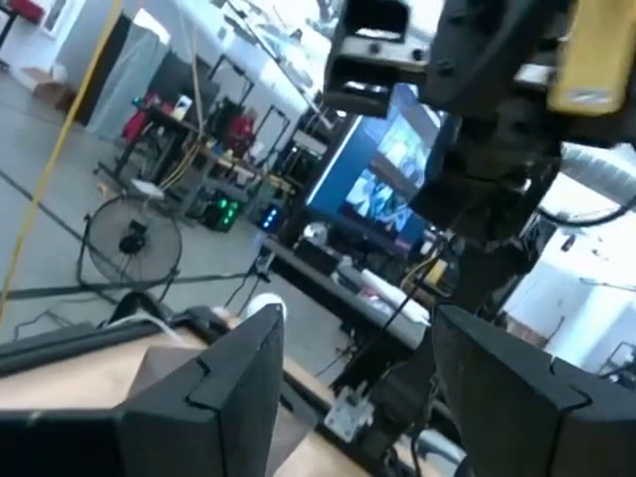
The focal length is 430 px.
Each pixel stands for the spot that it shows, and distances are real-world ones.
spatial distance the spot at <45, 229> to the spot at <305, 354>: 1.91 m
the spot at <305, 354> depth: 3.10 m
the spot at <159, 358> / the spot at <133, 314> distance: 0.23 m
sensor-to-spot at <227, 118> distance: 4.94 m
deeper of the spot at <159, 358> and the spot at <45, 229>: The spot at <45, 229>
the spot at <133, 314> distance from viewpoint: 0.65 m
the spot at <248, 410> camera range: 0.07 m
